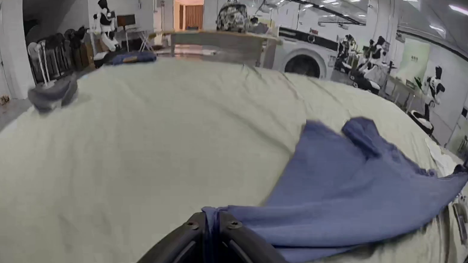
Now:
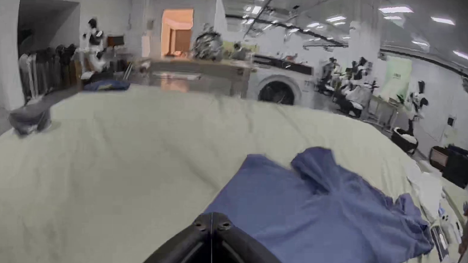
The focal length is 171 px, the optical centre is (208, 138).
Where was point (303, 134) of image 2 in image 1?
[343, 105]
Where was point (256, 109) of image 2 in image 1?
[294, 80]
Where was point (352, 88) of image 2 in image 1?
[369, 67]
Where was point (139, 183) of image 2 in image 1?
[207, 149]
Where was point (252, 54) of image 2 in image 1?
[275, 27]
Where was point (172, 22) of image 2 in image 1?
out of view
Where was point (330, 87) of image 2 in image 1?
[347, 64]
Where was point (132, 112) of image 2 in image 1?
[170, 80]
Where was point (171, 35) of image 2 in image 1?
[181, 12]
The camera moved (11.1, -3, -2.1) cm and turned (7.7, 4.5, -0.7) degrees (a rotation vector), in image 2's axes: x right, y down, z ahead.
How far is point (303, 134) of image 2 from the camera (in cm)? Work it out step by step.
Match in image 1: (343, 105)
Lens distortion: too large to triangulate
Depth by eye ≈ 59.5 cm
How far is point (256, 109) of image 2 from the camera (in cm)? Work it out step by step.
Match in image 1: (294, 80)
Lens distortion: too large to triangulate
Depth by eye ≈ 79.2 cm
